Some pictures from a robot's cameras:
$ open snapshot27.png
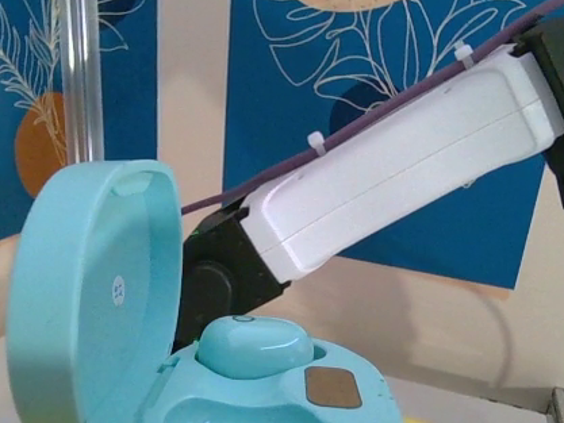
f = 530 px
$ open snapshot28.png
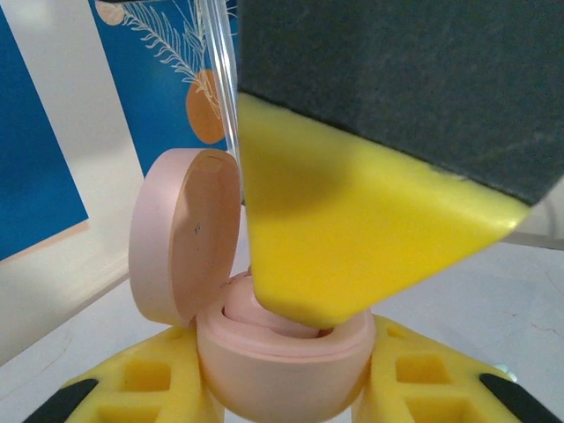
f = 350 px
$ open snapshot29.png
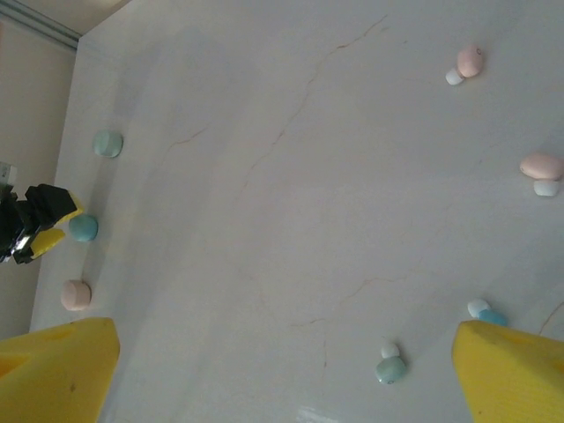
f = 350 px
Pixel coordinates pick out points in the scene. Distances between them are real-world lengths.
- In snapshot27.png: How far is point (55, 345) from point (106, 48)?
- It comes to 82.1 cm.
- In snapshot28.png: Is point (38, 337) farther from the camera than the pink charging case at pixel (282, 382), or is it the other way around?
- Point (38, 337) is the more distant one.
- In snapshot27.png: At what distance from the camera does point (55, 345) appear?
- Around 6.4 cm.
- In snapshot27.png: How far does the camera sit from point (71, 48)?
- That's 78.9 cm.
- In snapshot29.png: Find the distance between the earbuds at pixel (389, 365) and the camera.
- 23.7 cm.
